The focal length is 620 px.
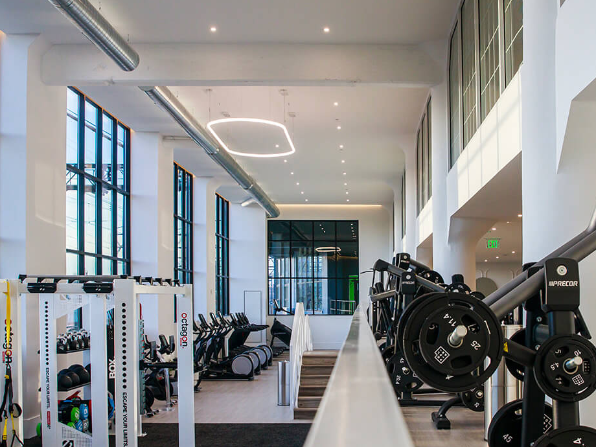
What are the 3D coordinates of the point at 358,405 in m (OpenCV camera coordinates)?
(0.05, 0.16, 0.55)

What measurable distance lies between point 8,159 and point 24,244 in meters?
1.09

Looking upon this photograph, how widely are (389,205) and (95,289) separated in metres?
18.9

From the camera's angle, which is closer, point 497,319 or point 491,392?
point 497,319

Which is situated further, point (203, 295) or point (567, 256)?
point (203, 295)

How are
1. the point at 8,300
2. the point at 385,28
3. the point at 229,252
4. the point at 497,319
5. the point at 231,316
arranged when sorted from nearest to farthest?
the point at 497,319
the point at 8,300
the point at 385,28
the point at 231,316
the point at 229,252

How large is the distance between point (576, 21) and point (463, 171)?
404 cm

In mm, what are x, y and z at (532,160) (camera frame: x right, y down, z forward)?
(1863, -497, 5078)

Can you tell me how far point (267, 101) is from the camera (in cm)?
1152

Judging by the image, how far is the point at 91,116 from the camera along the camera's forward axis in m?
10.9

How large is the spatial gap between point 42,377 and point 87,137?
5388mm

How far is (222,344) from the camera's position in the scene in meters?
15.0

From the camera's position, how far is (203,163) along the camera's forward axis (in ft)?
52.2

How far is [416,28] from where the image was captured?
8.60 m

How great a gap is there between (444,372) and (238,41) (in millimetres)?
6742

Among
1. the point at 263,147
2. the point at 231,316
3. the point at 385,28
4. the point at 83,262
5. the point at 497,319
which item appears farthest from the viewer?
the point at 231,316

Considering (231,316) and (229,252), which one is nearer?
(231,316)

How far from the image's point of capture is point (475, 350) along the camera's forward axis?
306 centimetres

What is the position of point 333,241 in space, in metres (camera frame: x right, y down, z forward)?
(1.34, 0.70, 23.94)

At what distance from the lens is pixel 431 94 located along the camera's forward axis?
33.8ft

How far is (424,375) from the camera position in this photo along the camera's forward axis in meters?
3.03

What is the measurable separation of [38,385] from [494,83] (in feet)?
21.4

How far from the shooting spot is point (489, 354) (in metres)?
3.08
